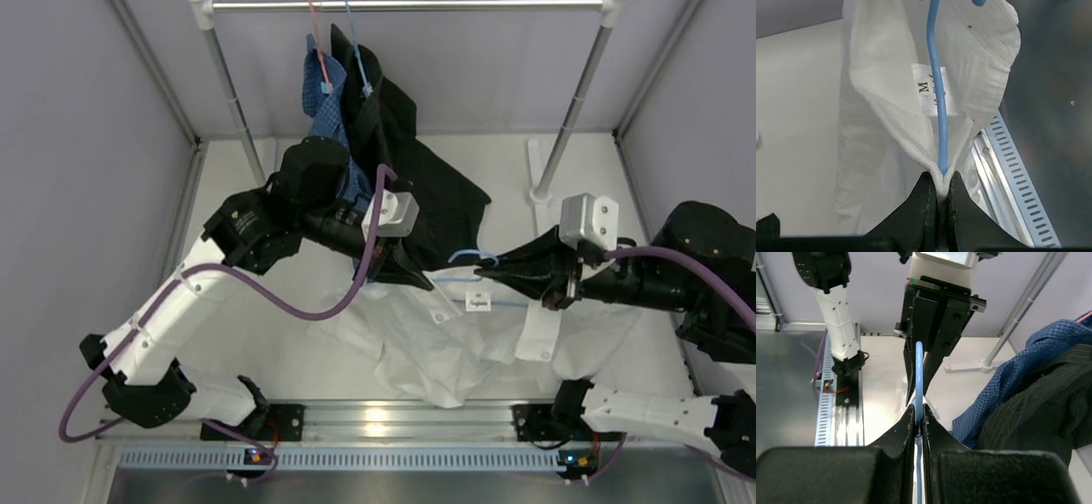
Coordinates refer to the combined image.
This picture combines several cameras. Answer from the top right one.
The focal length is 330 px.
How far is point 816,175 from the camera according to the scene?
565 millimetres

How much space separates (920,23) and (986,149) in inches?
16.17

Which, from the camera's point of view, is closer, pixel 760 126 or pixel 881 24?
pixel 881 24

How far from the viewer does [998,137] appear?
58.6 cm

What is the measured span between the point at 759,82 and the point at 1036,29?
58.2cm

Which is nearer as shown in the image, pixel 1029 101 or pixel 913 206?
pixel 913 206

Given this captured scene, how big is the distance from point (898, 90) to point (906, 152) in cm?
4.8

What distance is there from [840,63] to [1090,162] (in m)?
0.51

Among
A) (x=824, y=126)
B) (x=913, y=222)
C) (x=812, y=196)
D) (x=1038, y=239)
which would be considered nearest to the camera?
(x=913, y=222)

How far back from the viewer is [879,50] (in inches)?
7.21

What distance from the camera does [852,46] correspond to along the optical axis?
176 millimetres

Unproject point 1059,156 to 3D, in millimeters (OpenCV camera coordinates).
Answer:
(240, 55, 565)

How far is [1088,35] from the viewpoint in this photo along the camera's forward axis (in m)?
0.69

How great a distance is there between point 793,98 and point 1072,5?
633 mm

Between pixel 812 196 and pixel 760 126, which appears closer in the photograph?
pixel 812 196

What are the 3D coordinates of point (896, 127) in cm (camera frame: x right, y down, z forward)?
(-1.2, 0.1, 14.9)

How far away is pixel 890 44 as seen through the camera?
187 millimetres

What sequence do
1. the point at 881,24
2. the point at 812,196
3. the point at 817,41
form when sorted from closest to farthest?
the point at 881,24
the point at 812,196
the point at 817,41

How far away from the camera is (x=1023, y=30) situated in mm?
701

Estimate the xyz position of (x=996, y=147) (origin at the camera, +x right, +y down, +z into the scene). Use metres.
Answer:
(0.130, 0.037, 0.577)

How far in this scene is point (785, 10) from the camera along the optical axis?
720mm

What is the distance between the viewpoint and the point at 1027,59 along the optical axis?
0.67 meters

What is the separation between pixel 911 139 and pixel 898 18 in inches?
3.19
